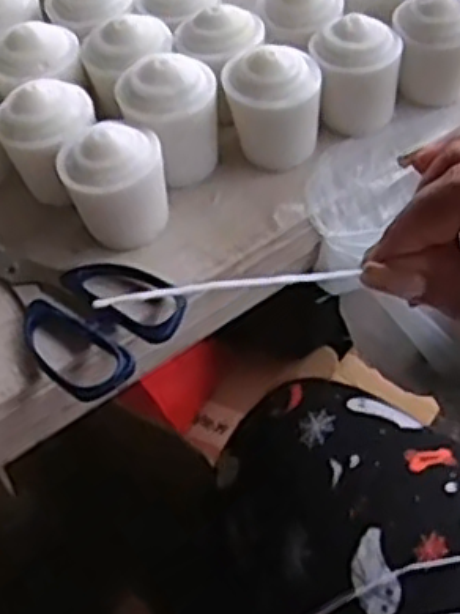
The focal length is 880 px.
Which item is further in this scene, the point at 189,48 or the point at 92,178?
the point at 189,48

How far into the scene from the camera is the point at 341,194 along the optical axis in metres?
0.535

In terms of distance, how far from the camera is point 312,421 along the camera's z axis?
0.634 meters

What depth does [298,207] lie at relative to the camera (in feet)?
1.736

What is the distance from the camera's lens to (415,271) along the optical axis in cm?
26.8

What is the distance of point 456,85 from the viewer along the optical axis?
56.1cm

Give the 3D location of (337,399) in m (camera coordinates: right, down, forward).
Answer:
(0.081, 0.068, 0.658)

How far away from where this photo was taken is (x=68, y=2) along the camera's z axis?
0.575 meters

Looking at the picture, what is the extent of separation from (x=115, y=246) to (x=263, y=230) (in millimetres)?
87

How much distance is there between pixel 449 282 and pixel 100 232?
0.295 meters

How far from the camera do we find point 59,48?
552 millimetres

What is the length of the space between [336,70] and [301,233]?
0.102 meters

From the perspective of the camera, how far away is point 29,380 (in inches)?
19.01

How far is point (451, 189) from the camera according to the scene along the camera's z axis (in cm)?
25.2

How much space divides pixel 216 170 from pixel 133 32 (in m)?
0.101

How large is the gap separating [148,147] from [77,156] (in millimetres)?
40

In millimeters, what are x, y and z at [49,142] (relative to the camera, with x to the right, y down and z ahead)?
(-102, -95, 509)

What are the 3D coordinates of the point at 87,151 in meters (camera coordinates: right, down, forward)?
(-0.077, -0.085, 0.484)

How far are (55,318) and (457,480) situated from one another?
0.878 ft
